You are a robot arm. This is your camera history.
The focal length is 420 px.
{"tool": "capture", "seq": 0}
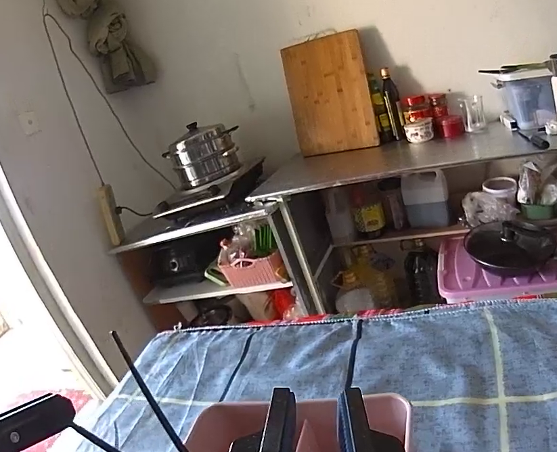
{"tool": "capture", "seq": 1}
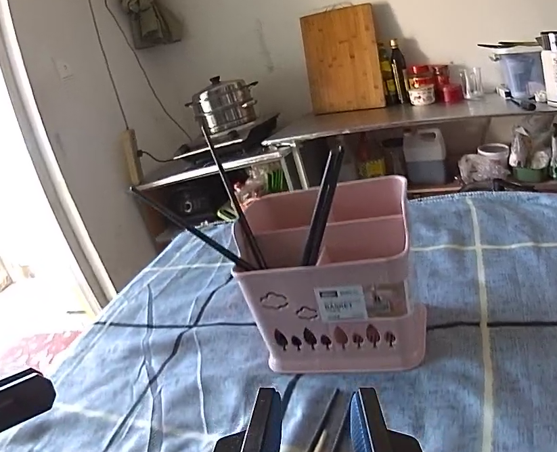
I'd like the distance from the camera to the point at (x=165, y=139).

~188cm

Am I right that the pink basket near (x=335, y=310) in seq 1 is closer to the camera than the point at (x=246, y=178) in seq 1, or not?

Yes

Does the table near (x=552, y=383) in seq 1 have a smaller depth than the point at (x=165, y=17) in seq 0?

Yes

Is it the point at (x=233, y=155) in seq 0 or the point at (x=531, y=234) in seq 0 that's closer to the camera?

The point at (x=531, y=234) in seq 0

